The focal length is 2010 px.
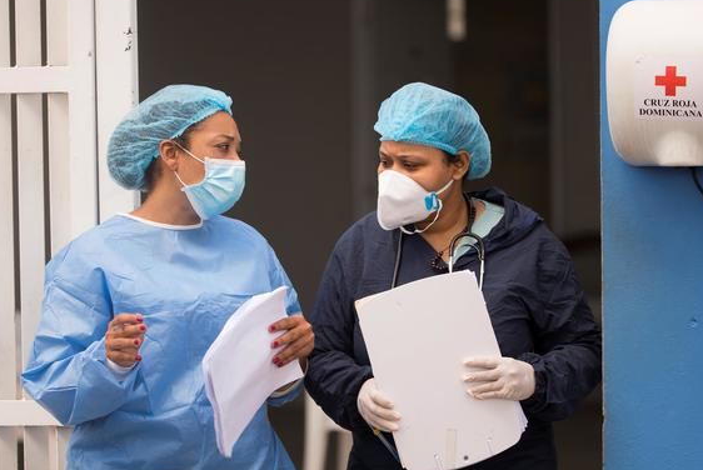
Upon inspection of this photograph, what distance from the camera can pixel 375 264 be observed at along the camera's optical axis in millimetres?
4268

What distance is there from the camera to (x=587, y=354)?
4247mm

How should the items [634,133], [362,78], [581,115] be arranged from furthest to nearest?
[581,115], [362,78], [634,133]

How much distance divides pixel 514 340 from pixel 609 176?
17.3 inches

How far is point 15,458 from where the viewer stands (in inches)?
202

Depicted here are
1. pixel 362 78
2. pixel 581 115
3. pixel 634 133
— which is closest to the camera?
pixel 634 133

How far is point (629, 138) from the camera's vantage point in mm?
3984

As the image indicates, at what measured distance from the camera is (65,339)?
404 cm

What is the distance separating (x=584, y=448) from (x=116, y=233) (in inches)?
246

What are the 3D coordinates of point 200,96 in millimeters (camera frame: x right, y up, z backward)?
(-323, 296, -4310)

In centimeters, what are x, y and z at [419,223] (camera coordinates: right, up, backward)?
(15, 3, -429)

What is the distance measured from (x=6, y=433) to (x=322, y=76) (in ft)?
24.4

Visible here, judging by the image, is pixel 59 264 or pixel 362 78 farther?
pixel 362 78

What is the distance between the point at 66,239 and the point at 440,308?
1.39m

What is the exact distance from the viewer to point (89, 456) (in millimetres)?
4207

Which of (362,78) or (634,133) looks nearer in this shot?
(634,133)

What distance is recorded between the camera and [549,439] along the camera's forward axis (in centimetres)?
431

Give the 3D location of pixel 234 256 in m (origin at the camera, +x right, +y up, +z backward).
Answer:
(-0.25, -0.05, -4.38)

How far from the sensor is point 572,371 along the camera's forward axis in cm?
414

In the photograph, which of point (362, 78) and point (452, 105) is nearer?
point (452, 105)

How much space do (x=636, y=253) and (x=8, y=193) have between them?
66.3 inches

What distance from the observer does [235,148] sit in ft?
14.3

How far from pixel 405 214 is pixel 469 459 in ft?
1.70
